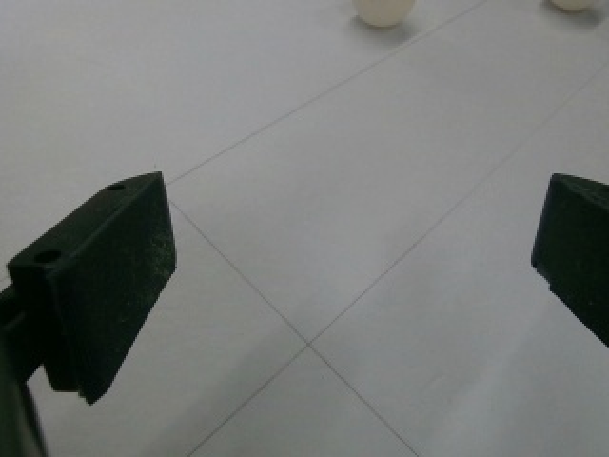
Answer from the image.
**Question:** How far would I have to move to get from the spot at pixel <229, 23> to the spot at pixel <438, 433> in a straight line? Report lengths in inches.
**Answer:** 9.4 inches.

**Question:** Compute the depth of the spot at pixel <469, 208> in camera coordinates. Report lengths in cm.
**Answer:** 16.8 centimetres.

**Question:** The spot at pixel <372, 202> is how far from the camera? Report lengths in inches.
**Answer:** 6.6 inches.

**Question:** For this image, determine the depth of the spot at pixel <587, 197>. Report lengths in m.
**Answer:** 0.073 metres.

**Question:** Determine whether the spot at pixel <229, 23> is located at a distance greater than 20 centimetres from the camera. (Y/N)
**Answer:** Y.

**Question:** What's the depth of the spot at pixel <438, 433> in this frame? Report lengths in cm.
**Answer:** 11.8 centimetres.

